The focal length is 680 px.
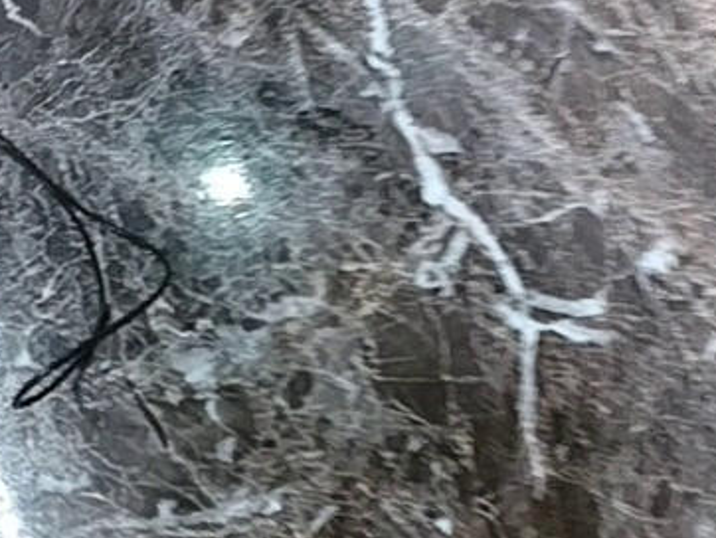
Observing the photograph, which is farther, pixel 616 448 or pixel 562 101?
pixel 562 101

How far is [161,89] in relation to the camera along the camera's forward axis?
207mm

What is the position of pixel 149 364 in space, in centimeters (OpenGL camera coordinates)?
(-5.7, -2.6, -17.7)

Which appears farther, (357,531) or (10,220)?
(10,220)

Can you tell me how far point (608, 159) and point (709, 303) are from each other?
0.176ft

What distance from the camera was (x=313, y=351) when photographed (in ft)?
0.59

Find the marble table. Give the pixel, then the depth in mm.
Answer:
[501, 351], 180 mm

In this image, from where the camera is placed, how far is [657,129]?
0.678ft

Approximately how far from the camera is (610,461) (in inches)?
6.72

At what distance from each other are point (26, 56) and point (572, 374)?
0.677 feet

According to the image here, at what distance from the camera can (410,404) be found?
175mm

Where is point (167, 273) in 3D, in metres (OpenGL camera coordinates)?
(-0.053, -0.001, -0.185)

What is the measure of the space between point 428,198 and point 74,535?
13.6 centimetres

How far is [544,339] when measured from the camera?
7.15 inches

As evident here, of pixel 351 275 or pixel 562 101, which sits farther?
pixel 562 101

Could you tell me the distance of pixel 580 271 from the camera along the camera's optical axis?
18.9cm

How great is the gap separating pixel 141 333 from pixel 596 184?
0.14 m

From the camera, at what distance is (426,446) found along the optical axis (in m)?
0.17

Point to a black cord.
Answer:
(74, 216)
